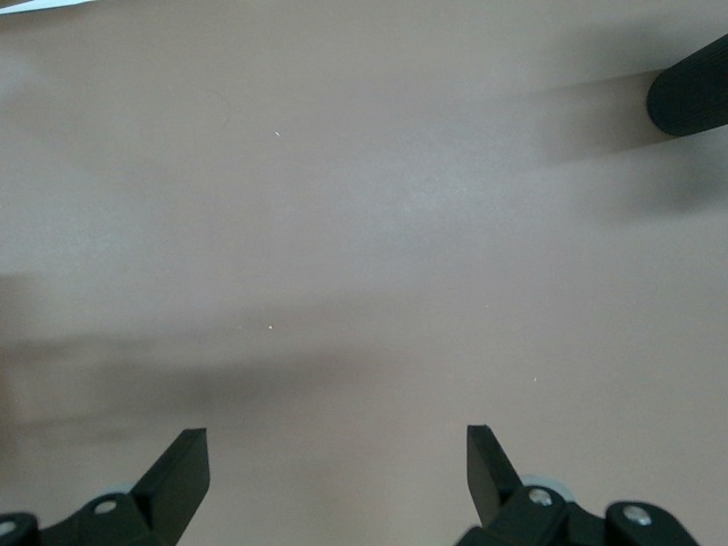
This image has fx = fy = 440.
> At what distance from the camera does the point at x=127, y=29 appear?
61.4cm
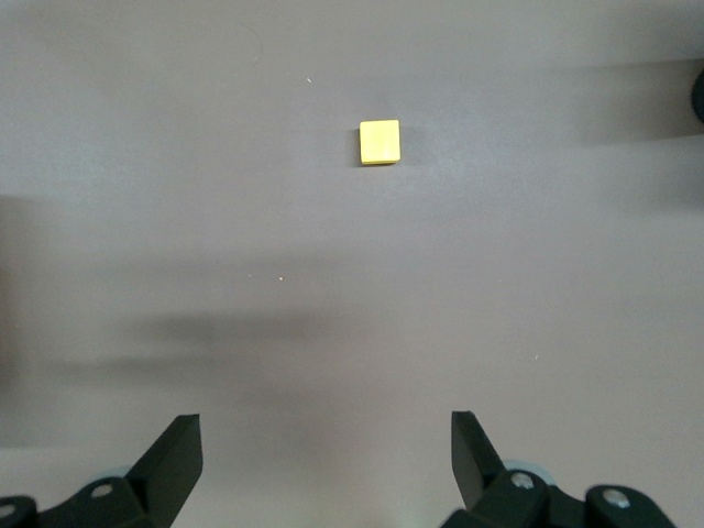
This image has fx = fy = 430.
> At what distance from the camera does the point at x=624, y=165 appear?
58.4cm
